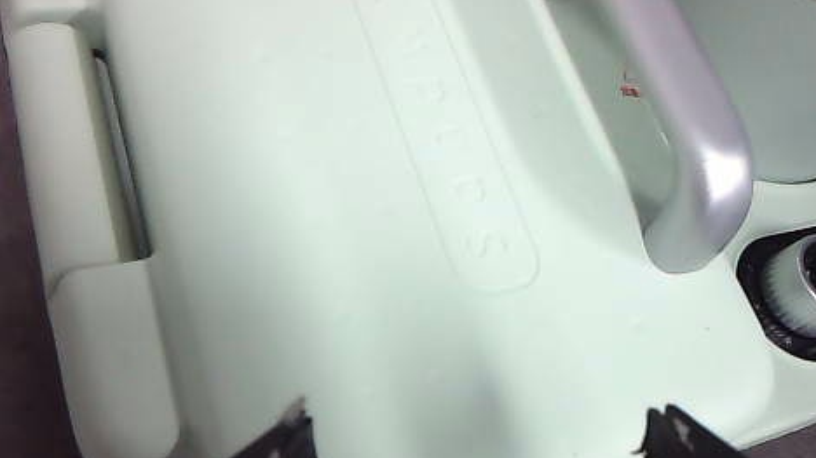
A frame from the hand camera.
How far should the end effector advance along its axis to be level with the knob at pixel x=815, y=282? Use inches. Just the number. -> 6.0
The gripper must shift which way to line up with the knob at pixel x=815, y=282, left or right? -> right
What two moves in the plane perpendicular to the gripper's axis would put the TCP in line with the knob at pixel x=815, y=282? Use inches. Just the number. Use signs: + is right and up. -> 4.5, -1.6
